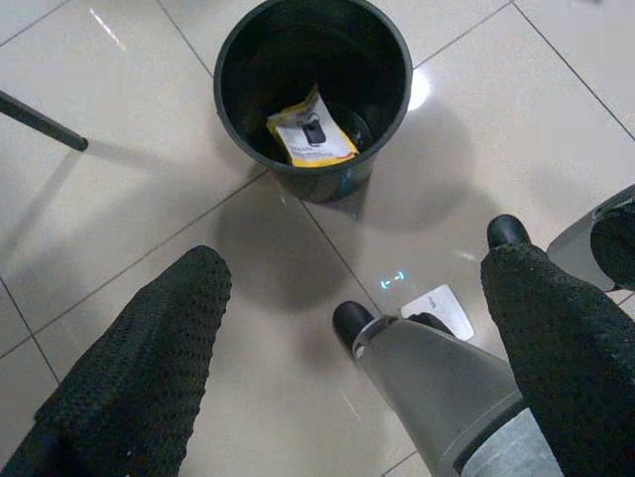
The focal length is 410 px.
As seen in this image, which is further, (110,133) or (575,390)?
(110,133)

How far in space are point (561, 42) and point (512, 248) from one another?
85.0cm

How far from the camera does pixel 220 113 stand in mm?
494

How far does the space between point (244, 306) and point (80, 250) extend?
321 millimetres

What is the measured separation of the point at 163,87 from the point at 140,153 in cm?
13.4

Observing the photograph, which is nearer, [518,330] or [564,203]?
[518,330]

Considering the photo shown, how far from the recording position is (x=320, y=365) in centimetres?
67.9

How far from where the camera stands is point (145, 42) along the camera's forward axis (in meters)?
0.779

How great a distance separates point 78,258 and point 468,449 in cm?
75.2

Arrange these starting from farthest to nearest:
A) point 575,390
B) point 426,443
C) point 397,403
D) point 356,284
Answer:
point 356,284 > point 397,403 > point 426,443 > point 575,390

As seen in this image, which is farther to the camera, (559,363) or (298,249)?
(298,249)

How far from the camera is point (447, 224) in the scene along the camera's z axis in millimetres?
702

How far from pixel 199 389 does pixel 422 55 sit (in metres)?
0.795

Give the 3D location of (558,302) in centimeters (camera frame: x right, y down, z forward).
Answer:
(4.2, 1.2, 7.2)

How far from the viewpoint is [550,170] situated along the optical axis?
0.710m

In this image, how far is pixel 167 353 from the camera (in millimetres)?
67

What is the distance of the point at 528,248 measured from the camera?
0.298 feet

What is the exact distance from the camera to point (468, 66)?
2.449 ft

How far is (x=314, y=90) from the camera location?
2.265ft

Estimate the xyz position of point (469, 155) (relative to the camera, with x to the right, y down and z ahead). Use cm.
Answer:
(26.6, -14.7, 72.0)

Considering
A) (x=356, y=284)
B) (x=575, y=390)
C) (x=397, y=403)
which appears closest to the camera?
(x=575, y=390)

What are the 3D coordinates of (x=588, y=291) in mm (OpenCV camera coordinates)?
(48, 10, 72)

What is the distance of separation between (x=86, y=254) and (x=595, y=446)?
814mm
